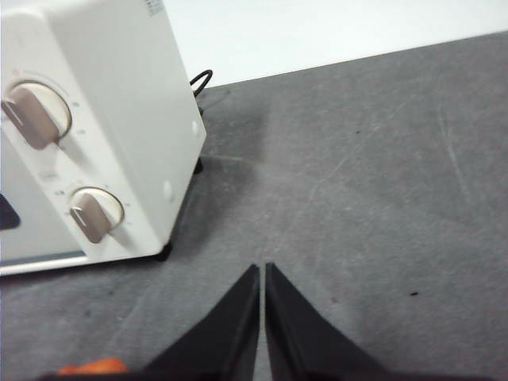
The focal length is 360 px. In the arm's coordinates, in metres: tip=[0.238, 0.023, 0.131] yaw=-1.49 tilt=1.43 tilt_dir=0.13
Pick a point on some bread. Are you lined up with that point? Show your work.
Bread: pixel (92, 367)
Going straight down, the gripper lands: below the image
Error right in the image ≈ -0.140 m
Error up in the image ≈ 0.053 m
Image right, in the arm's axes = (cos(yaw), sin(yaw)) = (cos(-1.49), sin(-1.49)) = (0.081, -0.997)
Image up, in the arm's axes = (-sin(yaw), cos(yaw)) = (0.997, 0.081)
Move = error right × image right + error up × image up = -0.140 × (0.081, -0.997) + 0.053 × (0.997, 0.081) = (0.042, 0.144) m
Goal = tip + move = (0.238, 0.023) + (0.042, 0.144) = (0.280, 0.167) m
Distance to move = √(0.042² + 0.144²) = 0.150 m
Lined up (within 0.02 m)? 0.150 ≥ 0.02, so no
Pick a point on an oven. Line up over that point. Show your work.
Oven: pixel (87, 134)
Going straight down, the gripper lands: below the image
Error right in the image ≈ -0.101 m
Error up in the image ≈ 0.117 m
Image right, in the arm's axes = (cos(yaw), sin(yaw)) = (cos(-1.49), sin(-1.49)) = (0.081, -0.997)
Image up, in the arm's axes = (-sin(yaw), cos(yaw)) = (0.997, 0.081)
Move = error right × image right + error up × image up = -0.101 × (0.081, -0.997) + 0.117 × (0.997, 0.081) = (0.108, 0.110) m
Goal = tip + move = (0.238, 0.023) + (0.108, 0.110) = (0.346, 0.133) m
Distance to move = √(0.108² + 0.110²) = 0.154 m
Lined up to begin with (within 0.02 m)? 0.154 ≥ 0.02, so no
